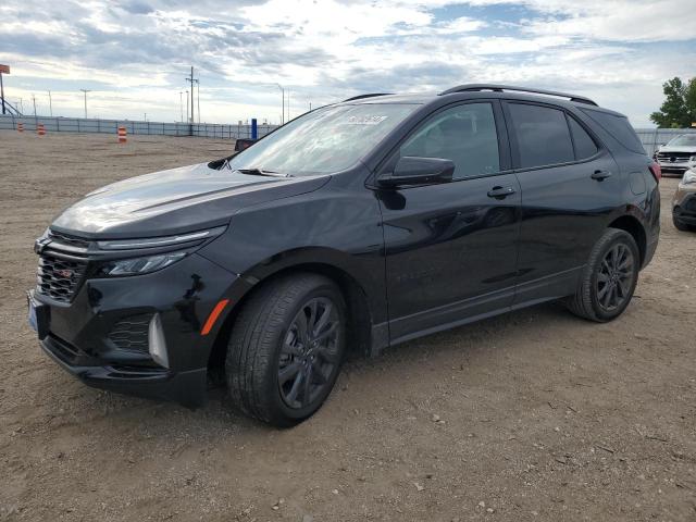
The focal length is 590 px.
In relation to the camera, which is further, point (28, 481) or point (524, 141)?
point (524, 141)

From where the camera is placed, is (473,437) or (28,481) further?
(473,437)

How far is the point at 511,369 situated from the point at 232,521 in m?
2.18

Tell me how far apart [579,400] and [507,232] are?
3.69 feet

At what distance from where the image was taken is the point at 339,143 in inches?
142

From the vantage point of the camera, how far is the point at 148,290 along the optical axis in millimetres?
2545

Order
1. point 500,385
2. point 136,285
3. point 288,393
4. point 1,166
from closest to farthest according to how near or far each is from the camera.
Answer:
point 136,285 < point 288,393 < point 500,385 < point 1,166

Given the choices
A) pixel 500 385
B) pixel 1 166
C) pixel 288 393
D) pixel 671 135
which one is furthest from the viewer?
pixel 671 135

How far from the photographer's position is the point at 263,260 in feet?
9.03

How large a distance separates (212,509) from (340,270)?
129cm

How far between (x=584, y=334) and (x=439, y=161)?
7.32 feet

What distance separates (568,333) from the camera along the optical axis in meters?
4.56

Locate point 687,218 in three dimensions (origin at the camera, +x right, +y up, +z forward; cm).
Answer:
(518, 65, 894)

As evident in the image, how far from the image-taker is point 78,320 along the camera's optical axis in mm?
2635

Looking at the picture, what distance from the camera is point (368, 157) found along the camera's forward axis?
10.9 ft

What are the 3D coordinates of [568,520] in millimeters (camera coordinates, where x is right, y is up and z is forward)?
(911, -1073, 2428)

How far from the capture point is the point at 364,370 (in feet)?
12.4

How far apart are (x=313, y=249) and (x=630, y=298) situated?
3.29 metres

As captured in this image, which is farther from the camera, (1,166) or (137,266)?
(1,166)

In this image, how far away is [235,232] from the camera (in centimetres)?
273

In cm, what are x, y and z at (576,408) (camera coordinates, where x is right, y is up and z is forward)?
(132, -85, 337)

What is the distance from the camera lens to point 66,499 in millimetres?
2475

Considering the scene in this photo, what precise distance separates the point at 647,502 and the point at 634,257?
2.81 m
